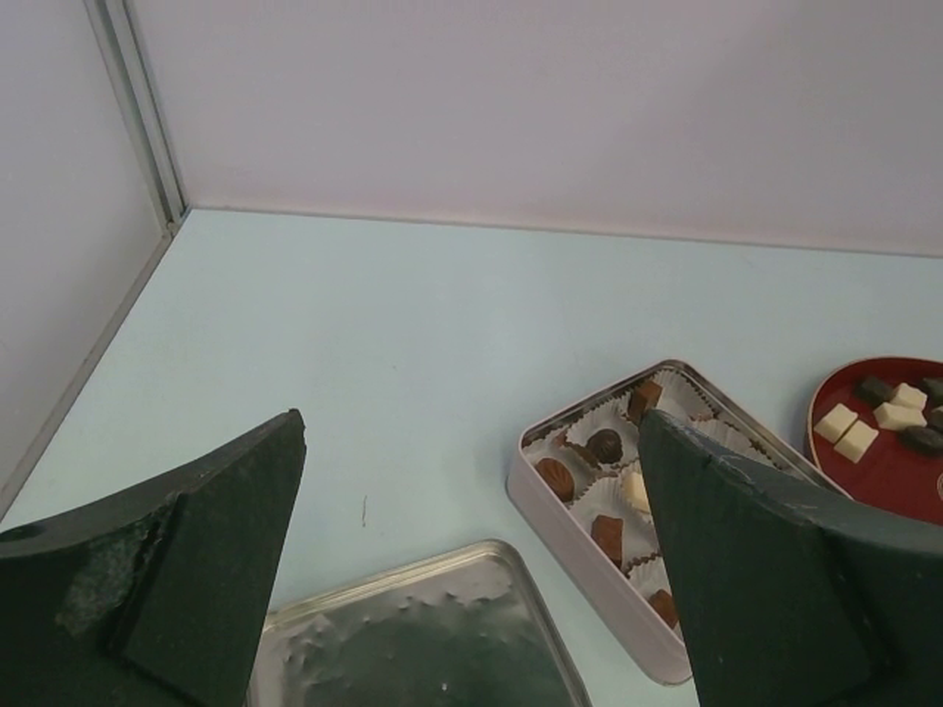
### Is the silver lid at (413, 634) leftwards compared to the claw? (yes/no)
yes

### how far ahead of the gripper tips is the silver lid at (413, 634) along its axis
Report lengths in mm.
around 13 mm

